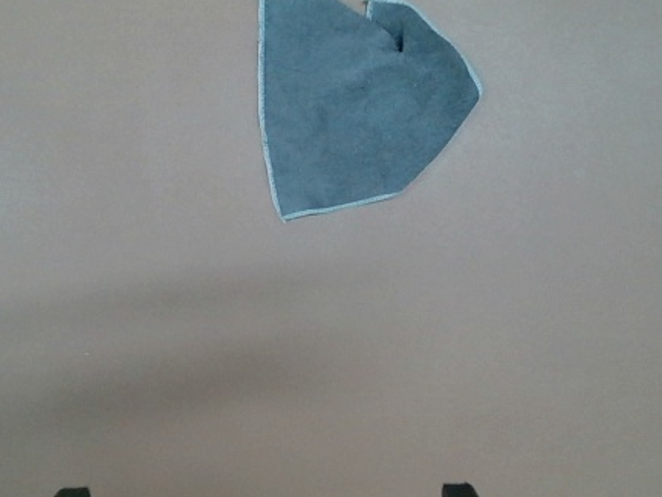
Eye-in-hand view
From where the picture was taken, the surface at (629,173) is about 63.3 centimeters away.
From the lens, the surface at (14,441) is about 63.7 centimeters away.
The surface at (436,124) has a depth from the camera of 62.0 centimeters.
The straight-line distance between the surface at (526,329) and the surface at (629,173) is 19.5 centimeters.
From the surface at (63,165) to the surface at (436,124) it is 39.0 centimeters.
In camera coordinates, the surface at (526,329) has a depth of 64.7 centimeters.
